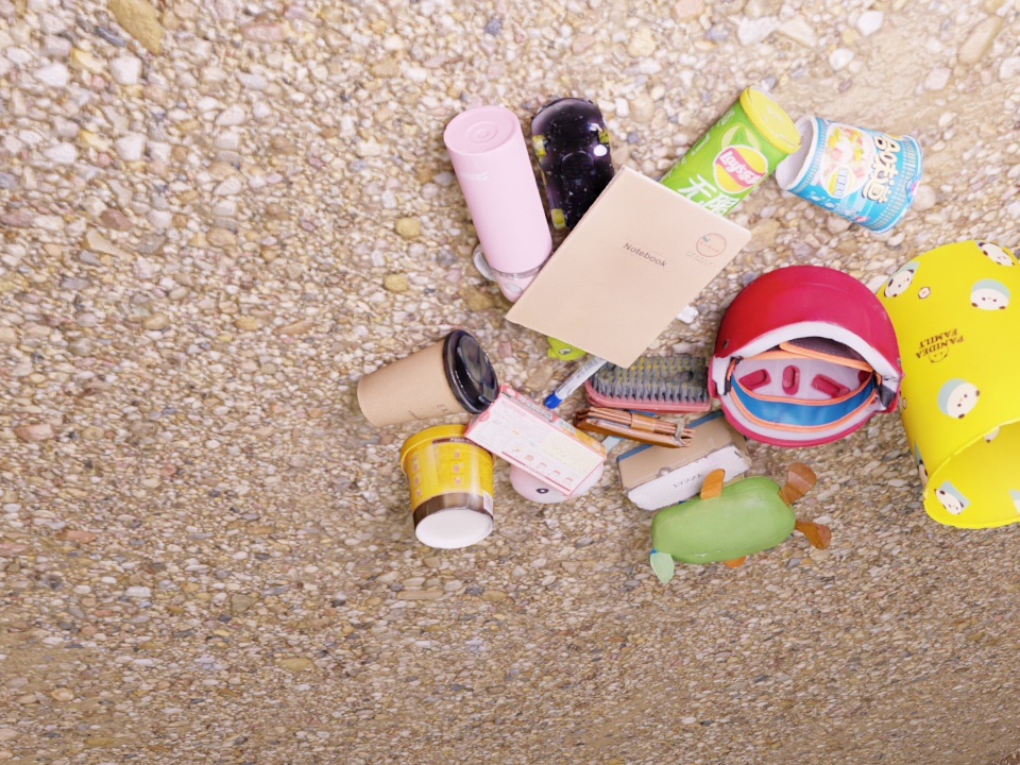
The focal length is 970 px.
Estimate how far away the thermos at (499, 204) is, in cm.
90.0
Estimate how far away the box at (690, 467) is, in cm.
129.4
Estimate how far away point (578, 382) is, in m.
1.11
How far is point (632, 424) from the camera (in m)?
1.15
